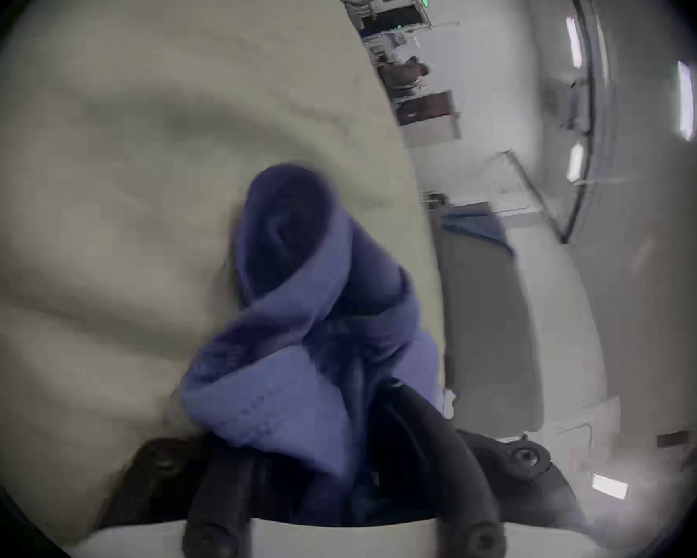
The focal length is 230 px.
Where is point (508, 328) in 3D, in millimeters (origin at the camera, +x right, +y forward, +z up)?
(774, 906, -243)

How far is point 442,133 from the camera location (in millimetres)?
5756

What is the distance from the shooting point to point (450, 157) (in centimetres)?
639.9

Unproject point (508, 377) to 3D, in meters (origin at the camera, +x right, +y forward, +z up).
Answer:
(0.717, 0.792, -0.448)

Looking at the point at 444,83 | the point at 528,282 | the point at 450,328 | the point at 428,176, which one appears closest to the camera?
the point at 450,328

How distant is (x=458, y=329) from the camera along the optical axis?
1026 mm

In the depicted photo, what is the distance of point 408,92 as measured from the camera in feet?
10.150

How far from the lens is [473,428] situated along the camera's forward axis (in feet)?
2.450

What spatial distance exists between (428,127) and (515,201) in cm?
410.9

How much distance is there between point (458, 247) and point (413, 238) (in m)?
0.758

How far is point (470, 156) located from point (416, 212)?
746.3cm

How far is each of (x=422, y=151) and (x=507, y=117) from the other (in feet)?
10.450

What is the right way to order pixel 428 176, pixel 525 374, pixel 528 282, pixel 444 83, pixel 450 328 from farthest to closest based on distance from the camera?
1. pixel 428 176
2. pixel 528 282
3. pixel 444 83
4. pixel 450 328
5. pixel 525 374

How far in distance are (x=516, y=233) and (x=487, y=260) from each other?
7720 mm

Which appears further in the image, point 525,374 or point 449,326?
point 449,326

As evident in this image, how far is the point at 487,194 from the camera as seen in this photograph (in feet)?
23.722

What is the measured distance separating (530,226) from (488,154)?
119.50 inches

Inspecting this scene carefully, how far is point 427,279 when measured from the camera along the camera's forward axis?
845 millimetres

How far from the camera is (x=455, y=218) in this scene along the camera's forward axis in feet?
4.400

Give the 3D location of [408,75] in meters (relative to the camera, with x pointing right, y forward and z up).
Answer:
(1.080, 2.722, 3.463)

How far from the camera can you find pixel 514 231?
262.68 inches

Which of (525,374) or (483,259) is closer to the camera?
(525,374)
